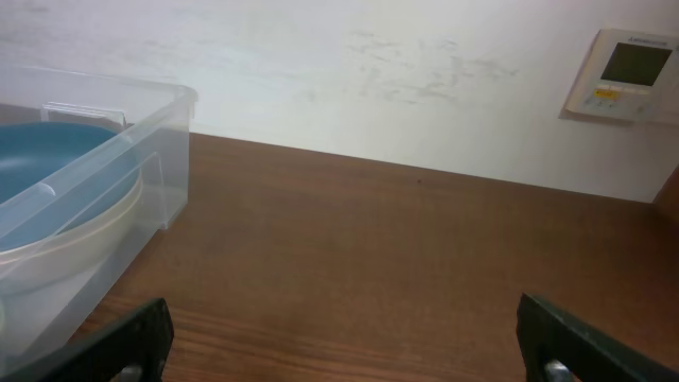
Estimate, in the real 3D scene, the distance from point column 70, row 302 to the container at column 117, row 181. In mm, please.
100 millimetres.
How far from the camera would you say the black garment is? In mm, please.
Not visible.
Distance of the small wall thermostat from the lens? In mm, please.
513 millimetres.
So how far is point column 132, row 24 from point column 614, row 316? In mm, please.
765 millimetres.
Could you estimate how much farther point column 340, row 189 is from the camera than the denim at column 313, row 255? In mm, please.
Not found.
